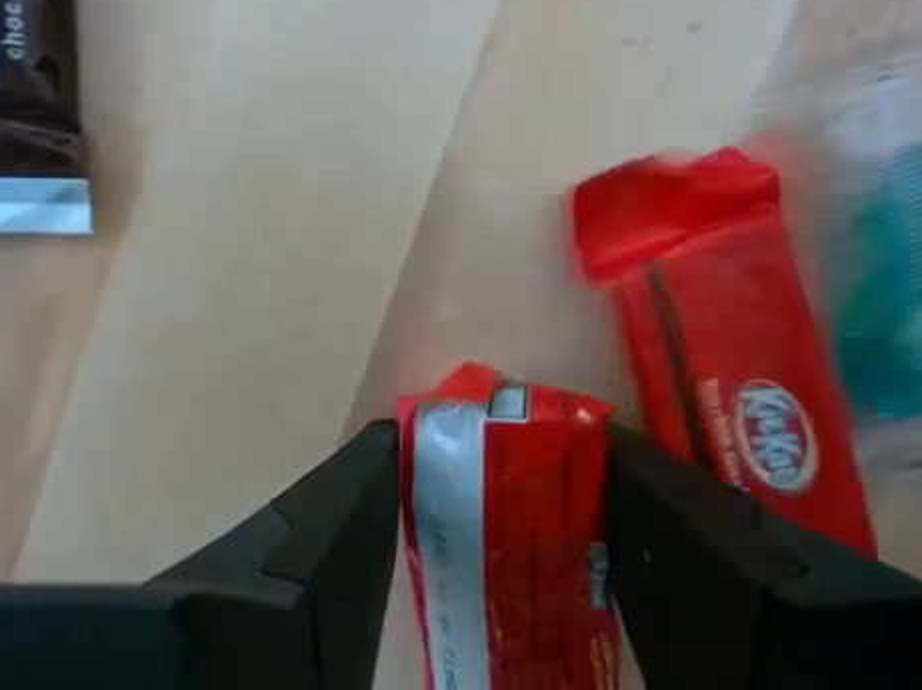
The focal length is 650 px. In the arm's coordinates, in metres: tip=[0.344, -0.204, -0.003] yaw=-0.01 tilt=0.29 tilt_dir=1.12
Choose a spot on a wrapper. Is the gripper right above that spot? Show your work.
Wrapper: pixel (451, 469)
Going straight down, the gripper lands at: (495, 448)
Gap right in the image ≈ -0.010 m
Gap up in the image ≈ 0.002 m
Image right, in the arm's axes = (cos(yaw), sin(yaw)) = (cos(-0.01), sin(-0.01)) = (1.000, -0.010)
Image up, in the arm's axes = (-sin(yaw), cos(yaw)) = (0.010, 1.000)
Move = gap right * image right + gap up * image up = -0.010 * (1.000, -0.010) + 0.002 * (0.010, 1.000) = (-0.010, 0.002) m
Target = tip + move = (0.344, -0.204) + (-0.010, 0.002) = (0.334, -0.202) m
Length of the move = sqrt((-0.010)^2 + 0.002^2) = 0.010 m
Lined up (within 0.02 m)? 0.010 < 0.02, so yes
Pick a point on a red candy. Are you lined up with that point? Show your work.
Red candy: pixel (503, 501)
Going straight down, the gripper lands at: (495, 448)
Gap right in the image ≈ -0.003 m
Gap up in the image ≈ -0.002 m
Image right, in the arm's axes = (cos(yaw), sin(yaw)) = (cos(-0.01), sin(-0.01)) = (1.000, -0.010)
Image up, in the arm's axes = (-sin(yaw), cos(yaw)) = (0.010, 1.000)
Move = gap right * image right + gap up * image up = -0.003 * (1.000, -0.010) + (-0.002) * (0.010, 1.000) = (-0.003, -0.002) m
Target = tip + move = (0.344, -0.204) + (-0.003, -0.002) = (0.341, -0.206) m
Length of the move = sqrt((-0.003)^2 + (-0.002)^2) = 0.004 m
Lined up (within 0.02 m)? 0.004 < 0.02, so yes
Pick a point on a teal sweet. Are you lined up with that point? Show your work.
Teal sweet: pixel (921, 281)
Going straight down, the gripper lands at: (495, 448)
Gap right in the image ≈ 0.067 m
Gap up in the image ≈ 0.028 m
Image right, in the arm's axes = (cos(yaw), sin(yaw)) = (cos(-0.01), sin(-0.01)) = (1.000, -0.010)
Image up, in the arm's axes = (-sin(yaw), cos(yaw)) = (0.010, 1.000)
Move = gap right * image right + gap up * image up = 0.067 * (1.000, -0.010) + 0.028 * (0.010, 1.000) = (0.067, 0.027) m
Target = tip + move = (0.344, -0.204) + (0.067, 0.027) = (0.411, -0.177) m
Length of the move = sqrt(0.067^2 + 0.027^2) = 0.072 m
Lined up (within 0.02 m)? 0.072 >= 0.02, so no
